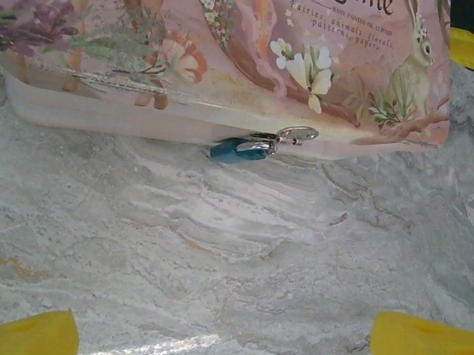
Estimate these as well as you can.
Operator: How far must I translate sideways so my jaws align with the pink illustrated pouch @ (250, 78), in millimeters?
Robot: 10 mm right
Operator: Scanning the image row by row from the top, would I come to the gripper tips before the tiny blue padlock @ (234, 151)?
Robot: No
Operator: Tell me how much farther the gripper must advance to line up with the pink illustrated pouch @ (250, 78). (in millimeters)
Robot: About 74 mm
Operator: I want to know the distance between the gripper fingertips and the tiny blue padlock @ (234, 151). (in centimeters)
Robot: About 11.3 cm
